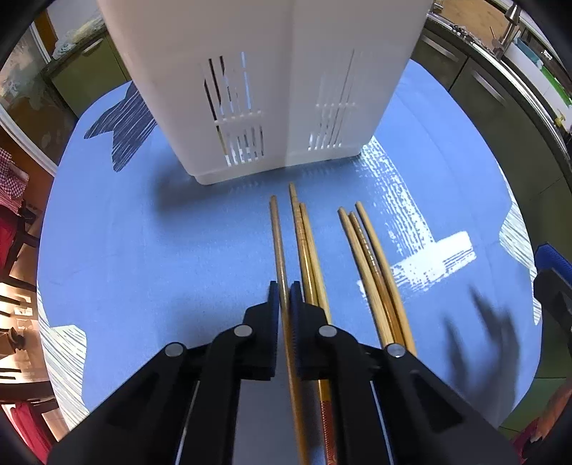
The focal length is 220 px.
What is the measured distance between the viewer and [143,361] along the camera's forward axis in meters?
0.11

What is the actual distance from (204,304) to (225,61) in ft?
0.42

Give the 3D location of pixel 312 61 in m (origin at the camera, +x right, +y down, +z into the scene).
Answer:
(0.012, -0.075, 0.073)

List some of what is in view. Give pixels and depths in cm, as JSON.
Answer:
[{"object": "white holder", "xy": [272, 82], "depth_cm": 8.2}, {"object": "blue counter", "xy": [143, 250], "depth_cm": 13.5}]

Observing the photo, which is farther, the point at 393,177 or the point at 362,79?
the point at 393,177

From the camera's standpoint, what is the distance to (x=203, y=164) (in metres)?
0.12

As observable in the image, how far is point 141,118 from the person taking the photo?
0.595ft

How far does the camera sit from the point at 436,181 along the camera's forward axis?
0.16 m

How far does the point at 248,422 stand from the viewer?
0.10m

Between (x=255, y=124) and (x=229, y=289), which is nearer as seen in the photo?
(x=255, y=124)

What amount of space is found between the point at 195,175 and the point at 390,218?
0.14 m

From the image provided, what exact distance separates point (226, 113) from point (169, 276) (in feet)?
0.34

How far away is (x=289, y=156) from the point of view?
0.465 ft

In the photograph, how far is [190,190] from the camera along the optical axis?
15.0 centimetres

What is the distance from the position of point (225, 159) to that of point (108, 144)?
0.568 feet

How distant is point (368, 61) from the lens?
7.5 cm

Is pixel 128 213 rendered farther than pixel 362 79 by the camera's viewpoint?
Yes

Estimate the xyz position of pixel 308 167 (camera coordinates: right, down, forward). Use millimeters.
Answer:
(19, -50, 157)
